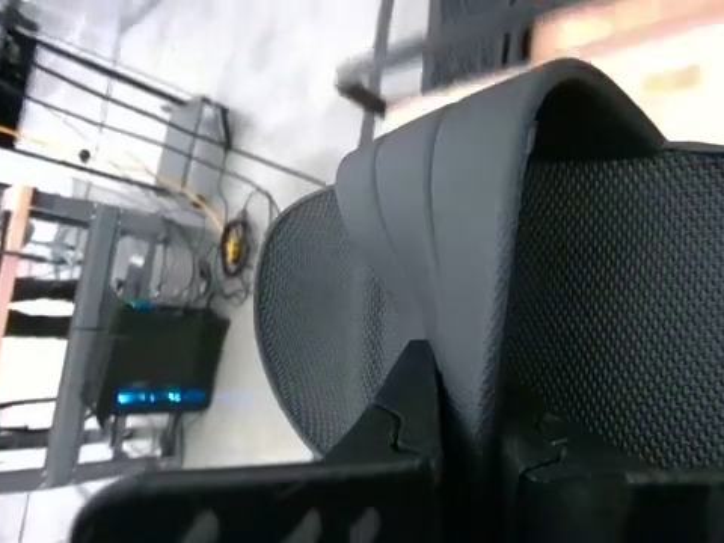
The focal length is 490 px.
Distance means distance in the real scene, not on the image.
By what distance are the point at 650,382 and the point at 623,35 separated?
0.135 m

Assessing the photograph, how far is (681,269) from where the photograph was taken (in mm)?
98

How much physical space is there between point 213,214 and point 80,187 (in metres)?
0.627

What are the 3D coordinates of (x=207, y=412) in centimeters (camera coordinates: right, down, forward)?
(-72.5, 66.7, 236.0)

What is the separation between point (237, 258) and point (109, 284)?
0.549 meters

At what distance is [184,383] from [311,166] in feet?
3.713

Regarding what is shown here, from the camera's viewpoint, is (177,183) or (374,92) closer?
(374,92)

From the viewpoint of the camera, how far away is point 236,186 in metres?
2.466

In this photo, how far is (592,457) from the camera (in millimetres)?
56

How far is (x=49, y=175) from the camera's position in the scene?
7.986 ft

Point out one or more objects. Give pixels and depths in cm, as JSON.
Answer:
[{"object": "strap", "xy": [469, 242], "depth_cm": 8.4}]

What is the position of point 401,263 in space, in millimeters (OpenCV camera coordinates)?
(9, -2, 112)

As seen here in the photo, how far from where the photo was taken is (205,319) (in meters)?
2.289

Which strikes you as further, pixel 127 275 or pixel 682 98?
pixel 127 275

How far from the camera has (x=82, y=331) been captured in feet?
6.873

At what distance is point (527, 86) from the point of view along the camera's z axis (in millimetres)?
82

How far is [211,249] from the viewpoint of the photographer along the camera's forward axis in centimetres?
252.1

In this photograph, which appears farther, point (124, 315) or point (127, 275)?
point (127, 275)
